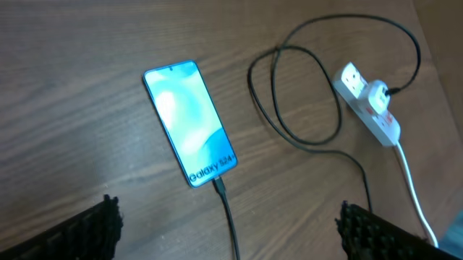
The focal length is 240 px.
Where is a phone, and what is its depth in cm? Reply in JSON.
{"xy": [174, 82], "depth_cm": 30.2}
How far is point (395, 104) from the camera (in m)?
0.574
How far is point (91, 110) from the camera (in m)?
0.260
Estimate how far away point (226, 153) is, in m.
0.321
